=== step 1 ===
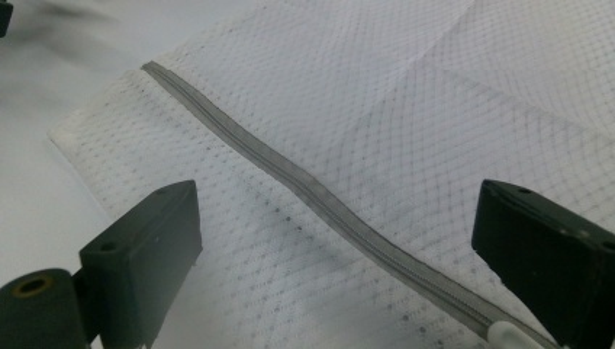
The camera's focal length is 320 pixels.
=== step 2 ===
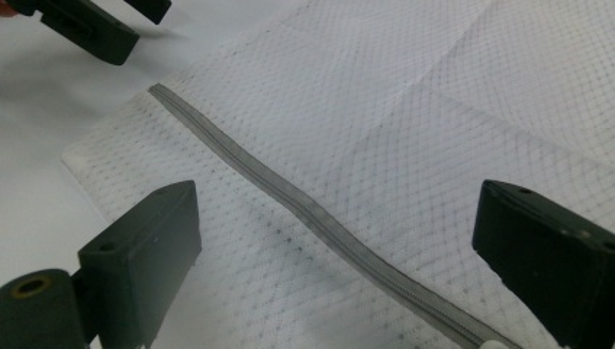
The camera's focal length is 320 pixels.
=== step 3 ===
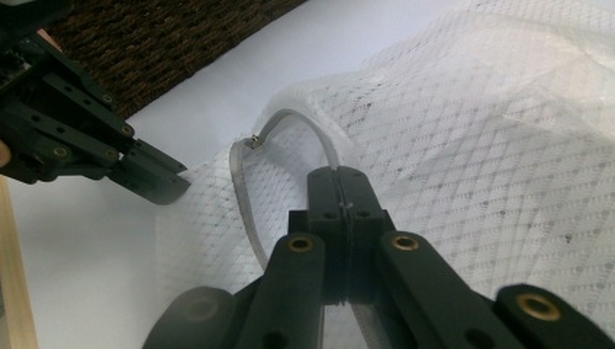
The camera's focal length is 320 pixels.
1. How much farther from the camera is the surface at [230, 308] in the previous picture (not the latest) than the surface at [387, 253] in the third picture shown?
73 mm
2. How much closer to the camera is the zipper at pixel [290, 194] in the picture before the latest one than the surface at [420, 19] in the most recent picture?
120 mm
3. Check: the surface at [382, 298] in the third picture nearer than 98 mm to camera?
Yes
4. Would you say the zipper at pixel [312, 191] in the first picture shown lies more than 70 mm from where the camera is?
Yes
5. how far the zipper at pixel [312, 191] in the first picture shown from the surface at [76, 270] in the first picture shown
116 mm
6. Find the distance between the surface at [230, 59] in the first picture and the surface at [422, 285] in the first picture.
182 mm
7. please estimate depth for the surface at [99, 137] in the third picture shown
182 mm
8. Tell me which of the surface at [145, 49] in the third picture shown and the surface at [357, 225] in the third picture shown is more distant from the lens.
The surface at [145, 49] in the third picture shown
